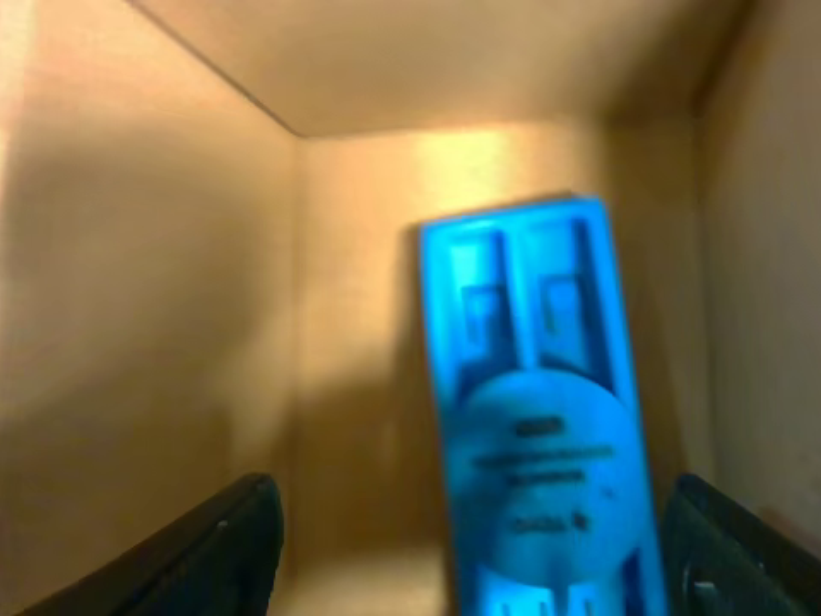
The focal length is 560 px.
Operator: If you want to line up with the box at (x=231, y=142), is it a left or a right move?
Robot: Left
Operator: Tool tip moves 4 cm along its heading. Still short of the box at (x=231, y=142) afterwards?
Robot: Yes
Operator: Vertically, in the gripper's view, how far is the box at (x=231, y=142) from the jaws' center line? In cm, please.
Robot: Up: 4.6 cm
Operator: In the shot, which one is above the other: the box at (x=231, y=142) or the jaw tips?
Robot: The box at (x=231, y=142)
